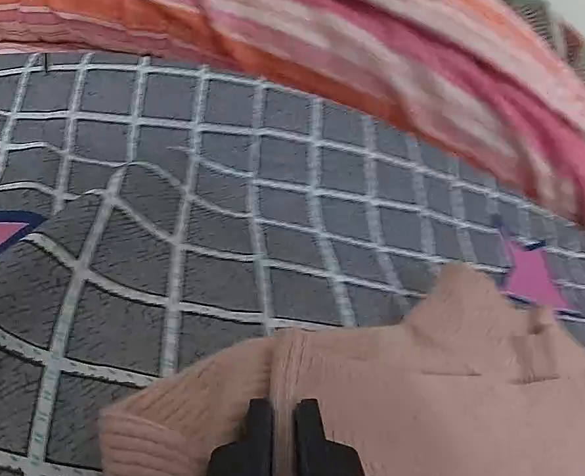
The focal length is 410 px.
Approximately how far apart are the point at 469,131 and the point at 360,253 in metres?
0.20

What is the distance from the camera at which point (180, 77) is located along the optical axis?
259mm

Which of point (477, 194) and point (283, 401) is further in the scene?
point (477, 194)

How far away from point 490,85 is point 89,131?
1.107ft

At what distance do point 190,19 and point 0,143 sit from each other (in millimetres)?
186

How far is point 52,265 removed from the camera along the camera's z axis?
0.13m

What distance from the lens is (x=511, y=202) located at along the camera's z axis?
338mm

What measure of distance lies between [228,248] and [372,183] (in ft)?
0.42

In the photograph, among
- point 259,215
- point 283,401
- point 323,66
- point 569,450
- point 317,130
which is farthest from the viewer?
point 323,66

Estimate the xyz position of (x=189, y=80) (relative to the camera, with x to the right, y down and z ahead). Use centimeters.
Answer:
(-7.0, -11.2, 26.2)

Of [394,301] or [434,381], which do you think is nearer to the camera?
[434,381]

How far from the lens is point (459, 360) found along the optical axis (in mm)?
177

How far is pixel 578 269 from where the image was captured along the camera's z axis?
0.34 metres

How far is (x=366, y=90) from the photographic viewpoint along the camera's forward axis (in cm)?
33.4

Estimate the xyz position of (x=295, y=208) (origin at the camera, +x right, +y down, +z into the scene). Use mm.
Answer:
(2, -19, 256)

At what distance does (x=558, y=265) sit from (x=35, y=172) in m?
0.43

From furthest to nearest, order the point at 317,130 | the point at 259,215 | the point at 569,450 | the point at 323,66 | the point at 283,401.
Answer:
1. the point at 323,66
2. the point at 317,130
3. the point at 259,215
4. the point at 569,450
5. the point at 283,401

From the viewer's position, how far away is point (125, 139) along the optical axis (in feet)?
0.79

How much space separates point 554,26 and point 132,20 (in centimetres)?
52.9

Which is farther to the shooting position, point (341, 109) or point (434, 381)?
point (341, 109)

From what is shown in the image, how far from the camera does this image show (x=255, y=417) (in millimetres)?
100

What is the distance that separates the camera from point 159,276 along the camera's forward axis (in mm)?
168

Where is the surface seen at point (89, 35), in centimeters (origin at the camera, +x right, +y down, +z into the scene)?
(-17.7, -19.1, 30.0)
